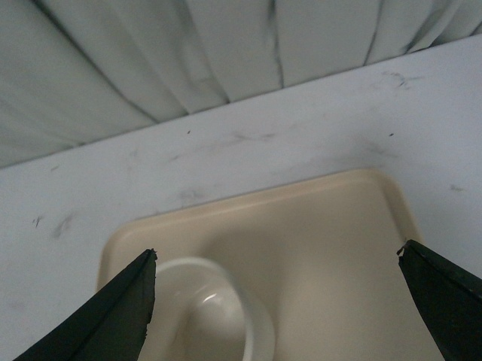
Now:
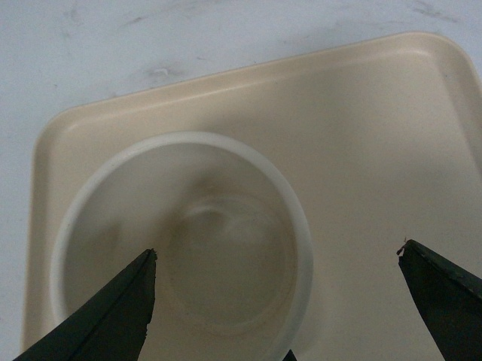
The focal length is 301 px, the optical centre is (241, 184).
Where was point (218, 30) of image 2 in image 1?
[230, 165]
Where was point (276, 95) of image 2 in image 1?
[267, 213]
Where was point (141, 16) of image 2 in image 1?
[179, 155]
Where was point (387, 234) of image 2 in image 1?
[345, 322]
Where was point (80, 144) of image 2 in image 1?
[132, 247]
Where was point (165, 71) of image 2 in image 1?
[192, 194]
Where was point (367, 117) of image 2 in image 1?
[331, 230]
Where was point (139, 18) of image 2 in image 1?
[177, 156]
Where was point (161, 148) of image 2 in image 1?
[177, 266]
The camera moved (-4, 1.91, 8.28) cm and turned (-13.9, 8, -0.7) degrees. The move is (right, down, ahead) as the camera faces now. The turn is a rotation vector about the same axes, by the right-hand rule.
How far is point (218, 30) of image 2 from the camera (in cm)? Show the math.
Same point in image 1: (230, 165)
Lens distortion: small
Corrected for the turn = (230, 165) rotated by (13.9, -8, 0.7) degrees = (186, 88)
Disparity in y = 88 − 30 = 58 px
Pixels from centre = 88 − 184 = -96 px
Depth = (focal length × move down − pixels from centre × move ahead) ÷ disparity = (301 × 1.91 − (-96) × 8.28) ÷ 58 = (574.91 − (-794.88)) ÷ 58 = 1369.79 ÷ 58 = 23.6 cm
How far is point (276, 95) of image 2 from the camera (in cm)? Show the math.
Same point in image 1: (267, 213)
Lens distortion: small
Corrected for the turn = (267, 213) rotated by (13.9, -8, 0.7) degrees = (225, 140)
Disparity in x = 225 − 276 = -51 px
Pixels from centre = 225 − 241 = -16 px
Depth = (focal length × move right − pixels from centre × move ahead) ÷ disparity = (301 × (-4) − (-16) × 8.28) ÷ (-51) = (-1204 − (-132.48)) ÷ (-51) = -1071.52 ÷ (-51) = 21.0 cm
